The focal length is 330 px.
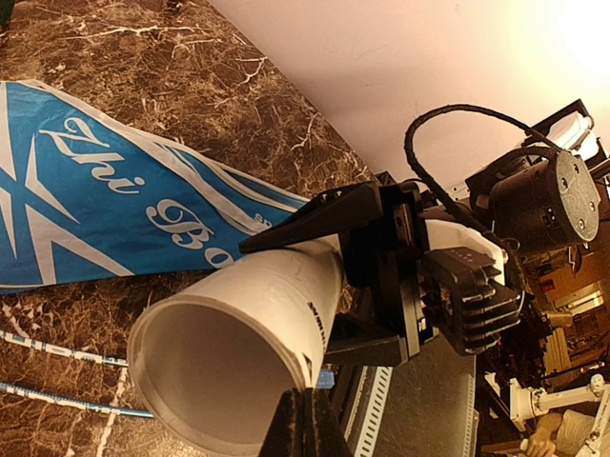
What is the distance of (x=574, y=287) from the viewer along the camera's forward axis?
11.542 feet

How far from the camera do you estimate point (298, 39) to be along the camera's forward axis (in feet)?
2.260

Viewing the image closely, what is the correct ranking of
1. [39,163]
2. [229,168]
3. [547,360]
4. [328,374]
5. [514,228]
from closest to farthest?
[514,228] < [39,163] < [328,374] < [229,168] < [547,360]

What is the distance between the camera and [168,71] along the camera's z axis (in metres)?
0.434

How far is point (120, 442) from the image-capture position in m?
0.209

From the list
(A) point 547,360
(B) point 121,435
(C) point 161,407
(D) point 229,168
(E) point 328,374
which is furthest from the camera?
(A) point 547,360

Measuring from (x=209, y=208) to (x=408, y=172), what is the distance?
0.606 m

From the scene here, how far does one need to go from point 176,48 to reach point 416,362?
704 mm

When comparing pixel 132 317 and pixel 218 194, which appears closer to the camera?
pixel 132 317

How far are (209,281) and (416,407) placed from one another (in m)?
0.535

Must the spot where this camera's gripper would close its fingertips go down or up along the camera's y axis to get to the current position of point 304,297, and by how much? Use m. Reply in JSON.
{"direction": "up", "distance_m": 0.028}

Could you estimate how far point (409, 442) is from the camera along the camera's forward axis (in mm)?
442

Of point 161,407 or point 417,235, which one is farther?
point 417,235

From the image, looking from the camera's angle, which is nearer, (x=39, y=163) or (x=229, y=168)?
(x=39, y=163)

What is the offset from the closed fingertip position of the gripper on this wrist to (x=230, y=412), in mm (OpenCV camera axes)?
(-29, 20, 24)

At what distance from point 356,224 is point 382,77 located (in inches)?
25.29

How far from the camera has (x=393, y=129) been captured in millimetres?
751

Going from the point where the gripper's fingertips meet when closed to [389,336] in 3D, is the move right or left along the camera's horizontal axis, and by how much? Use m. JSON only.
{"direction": "right", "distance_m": 0.051}

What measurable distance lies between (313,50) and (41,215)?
2.218ft

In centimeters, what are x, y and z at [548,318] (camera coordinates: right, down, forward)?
(314.7, 110.5, 315.6)

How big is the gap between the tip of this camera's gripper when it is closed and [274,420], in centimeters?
2.1

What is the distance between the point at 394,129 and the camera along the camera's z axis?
75.1cm

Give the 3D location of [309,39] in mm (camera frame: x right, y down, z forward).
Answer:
(29, -449, 682)

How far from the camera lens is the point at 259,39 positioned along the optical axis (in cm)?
71.6

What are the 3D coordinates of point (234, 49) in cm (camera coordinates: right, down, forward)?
(-12.6, -36.9, 59.1)

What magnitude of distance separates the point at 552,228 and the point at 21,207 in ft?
1.306

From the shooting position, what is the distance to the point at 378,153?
0.805 metres
